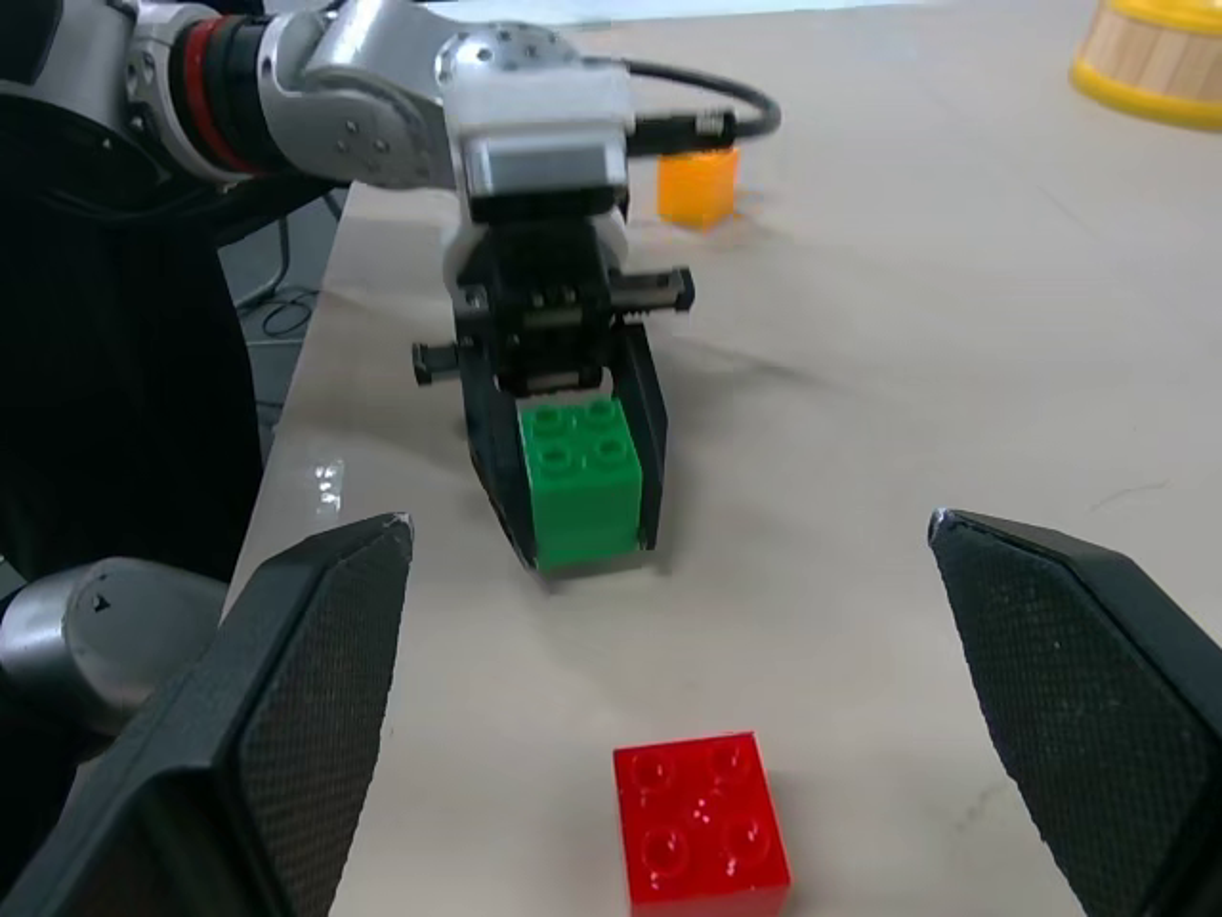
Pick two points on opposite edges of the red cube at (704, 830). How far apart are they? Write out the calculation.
Real size ≈ 3.0 cm
Edges: (622, 840), (776, 822)
Size in pixels = √((776 − 622)² + (840 − 822)²) = 155 px
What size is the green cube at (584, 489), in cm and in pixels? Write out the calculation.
Real size ≈ 4.6 cm
Edges: (574, 405), (594, 560)
Size in pixels = √((594 − 574)² + (560 − 405)²) = 156 px
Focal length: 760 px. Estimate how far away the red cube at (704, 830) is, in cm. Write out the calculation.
Depth = focal length × real size ÷ size in pixels = 760 × 3.0 ÷ 155 = 14.7 cm
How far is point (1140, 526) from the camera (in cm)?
23.8
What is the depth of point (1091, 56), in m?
0.514
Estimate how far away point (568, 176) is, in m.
0.194
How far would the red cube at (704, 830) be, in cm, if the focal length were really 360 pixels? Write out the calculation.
Depth = focal length × real size ÷ size in pixels = 360 × 3.0 ÷ 155 = 7.0 cm
